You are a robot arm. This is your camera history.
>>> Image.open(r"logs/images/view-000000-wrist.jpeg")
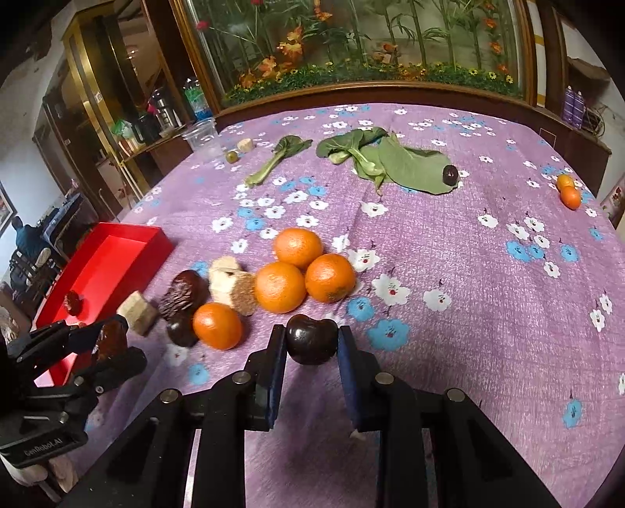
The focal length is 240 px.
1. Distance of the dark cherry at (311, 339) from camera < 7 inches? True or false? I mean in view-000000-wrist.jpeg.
true
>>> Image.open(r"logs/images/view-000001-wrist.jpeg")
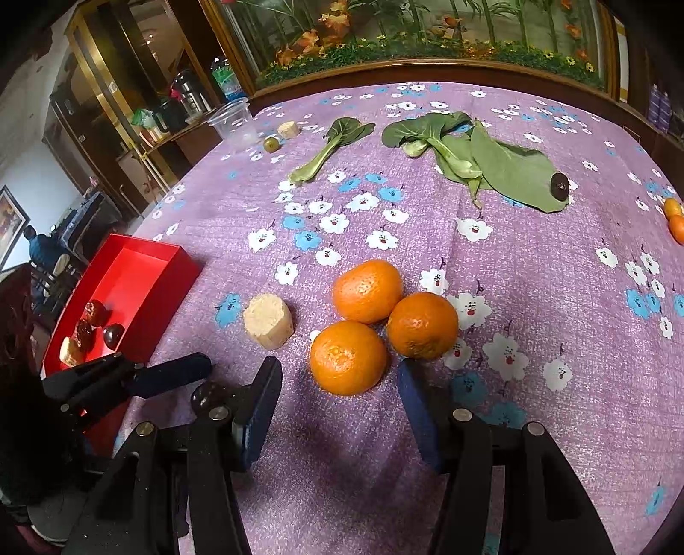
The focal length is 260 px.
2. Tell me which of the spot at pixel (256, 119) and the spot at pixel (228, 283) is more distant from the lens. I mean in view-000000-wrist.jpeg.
the spot at pixel (256, 119)
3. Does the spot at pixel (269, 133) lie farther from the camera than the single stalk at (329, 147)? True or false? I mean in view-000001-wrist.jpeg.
true
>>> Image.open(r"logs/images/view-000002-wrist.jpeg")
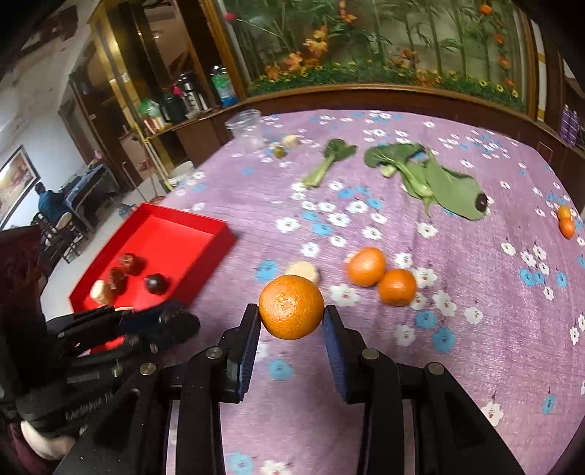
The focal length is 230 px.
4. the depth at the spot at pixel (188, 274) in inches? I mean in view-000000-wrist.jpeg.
~7.2 inches
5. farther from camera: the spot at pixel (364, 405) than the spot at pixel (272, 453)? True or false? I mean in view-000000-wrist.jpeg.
false
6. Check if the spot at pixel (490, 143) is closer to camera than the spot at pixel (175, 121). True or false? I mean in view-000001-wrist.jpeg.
true
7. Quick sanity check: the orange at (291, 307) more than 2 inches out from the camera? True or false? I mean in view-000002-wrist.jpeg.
true
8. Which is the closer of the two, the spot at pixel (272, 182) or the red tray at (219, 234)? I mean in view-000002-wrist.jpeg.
the red tray at (219, 234)
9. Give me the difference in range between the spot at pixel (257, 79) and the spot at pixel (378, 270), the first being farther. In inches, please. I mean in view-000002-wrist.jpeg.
~37.5 inches
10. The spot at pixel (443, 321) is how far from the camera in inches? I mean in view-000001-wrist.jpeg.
~4.2 inches
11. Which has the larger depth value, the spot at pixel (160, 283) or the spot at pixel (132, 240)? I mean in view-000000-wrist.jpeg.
the spot at pixel (132, 240)
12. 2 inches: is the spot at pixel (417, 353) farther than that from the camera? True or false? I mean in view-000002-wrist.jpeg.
true
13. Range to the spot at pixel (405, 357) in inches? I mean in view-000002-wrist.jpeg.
~5.7 inches
